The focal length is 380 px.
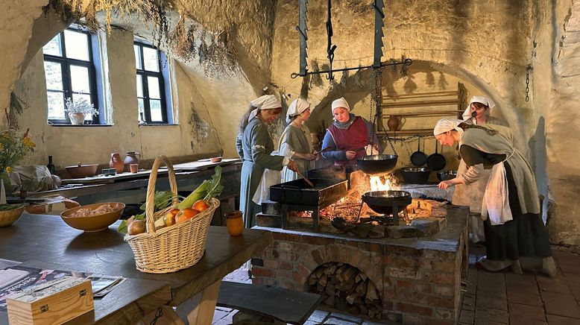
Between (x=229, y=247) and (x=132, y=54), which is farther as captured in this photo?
(x=132, y=54)

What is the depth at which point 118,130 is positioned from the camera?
5.83m

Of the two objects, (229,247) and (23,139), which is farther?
(23,139)

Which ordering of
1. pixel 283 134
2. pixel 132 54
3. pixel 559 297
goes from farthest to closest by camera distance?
pixel 132 54 → pixel 283 134 → pixel 559 297

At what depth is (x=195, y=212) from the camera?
153 cm

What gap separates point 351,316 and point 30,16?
3.93 metres

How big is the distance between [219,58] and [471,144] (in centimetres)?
402

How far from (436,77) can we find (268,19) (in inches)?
126

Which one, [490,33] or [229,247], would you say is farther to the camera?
[490,33]

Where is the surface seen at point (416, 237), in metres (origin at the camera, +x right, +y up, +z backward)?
(0.95, -0.57, -2.89)

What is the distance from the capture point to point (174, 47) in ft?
18.9

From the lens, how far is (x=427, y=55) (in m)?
5.64

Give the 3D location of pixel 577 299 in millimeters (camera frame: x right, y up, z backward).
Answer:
(2393, -1139, -3186)

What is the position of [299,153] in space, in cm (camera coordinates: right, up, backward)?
(11, 11, -441)

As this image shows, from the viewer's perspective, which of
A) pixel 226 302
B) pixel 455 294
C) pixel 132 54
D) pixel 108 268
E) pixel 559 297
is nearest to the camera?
pixel 108 268

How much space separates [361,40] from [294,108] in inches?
90.5

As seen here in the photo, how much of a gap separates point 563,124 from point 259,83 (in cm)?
429

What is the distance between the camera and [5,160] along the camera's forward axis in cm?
265

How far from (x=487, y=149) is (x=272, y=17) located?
14.3 ft

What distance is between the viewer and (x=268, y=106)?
407 cm

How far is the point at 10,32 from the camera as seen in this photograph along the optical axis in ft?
11.3

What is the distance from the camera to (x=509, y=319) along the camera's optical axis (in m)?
2.89

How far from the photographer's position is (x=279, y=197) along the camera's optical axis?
3197 millimetres
